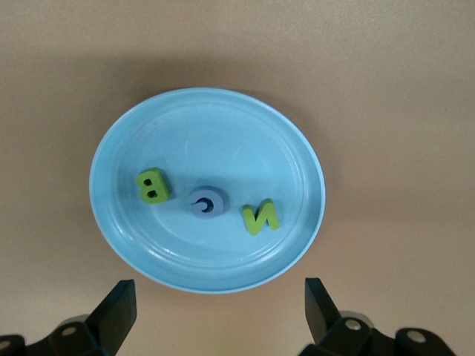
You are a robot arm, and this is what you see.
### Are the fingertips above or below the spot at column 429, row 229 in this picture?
The fingertips appear below the spot at column 429, row 229 in the picture.

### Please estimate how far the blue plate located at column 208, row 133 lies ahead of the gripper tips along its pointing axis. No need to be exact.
The blue plate located at column 208, row 133 is 8 centimetres ahead.

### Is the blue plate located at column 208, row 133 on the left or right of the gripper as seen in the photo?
Left!

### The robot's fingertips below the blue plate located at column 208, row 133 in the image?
Yes.

